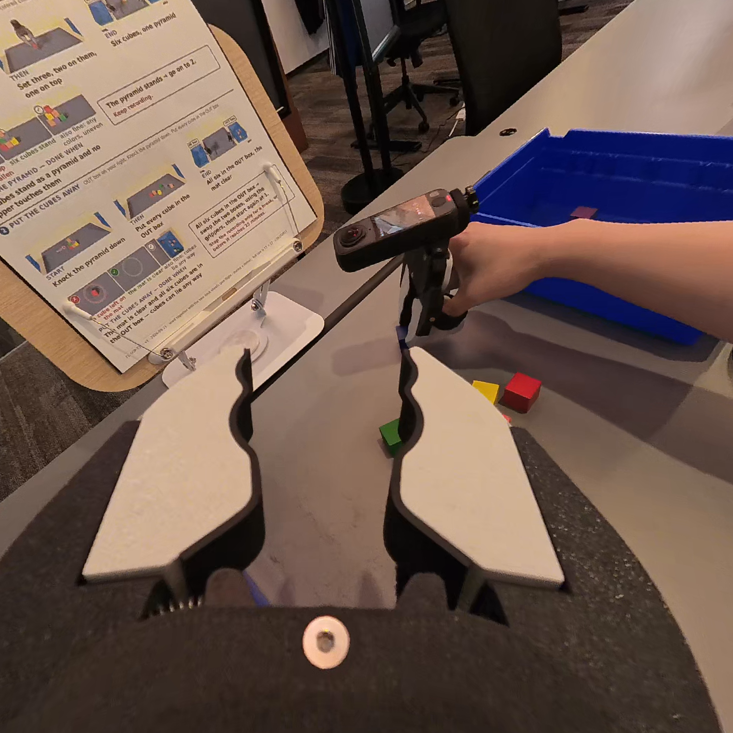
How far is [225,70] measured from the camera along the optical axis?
15.06 inches

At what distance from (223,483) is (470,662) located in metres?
0.050

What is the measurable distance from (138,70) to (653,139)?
22.25 inches

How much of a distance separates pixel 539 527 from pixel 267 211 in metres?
0.435

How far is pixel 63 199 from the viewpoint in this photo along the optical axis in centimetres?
31.0

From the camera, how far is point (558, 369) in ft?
1.416

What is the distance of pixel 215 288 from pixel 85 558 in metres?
0.379

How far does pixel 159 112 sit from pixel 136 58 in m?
0.044

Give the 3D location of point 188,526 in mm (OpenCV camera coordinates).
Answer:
(-32, 28, 64)

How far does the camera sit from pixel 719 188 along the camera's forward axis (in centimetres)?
48.0

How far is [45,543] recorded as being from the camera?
0.058 m

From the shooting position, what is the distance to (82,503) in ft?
0.216

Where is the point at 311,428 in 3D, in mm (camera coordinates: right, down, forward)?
(-67, 74, 443)

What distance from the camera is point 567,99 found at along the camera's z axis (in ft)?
3.003

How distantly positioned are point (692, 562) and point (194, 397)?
1.228ft

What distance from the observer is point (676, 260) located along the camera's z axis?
29.5cm

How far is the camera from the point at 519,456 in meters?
0.087

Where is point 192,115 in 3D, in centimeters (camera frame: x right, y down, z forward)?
(-17.4, -24.6, 36.8)
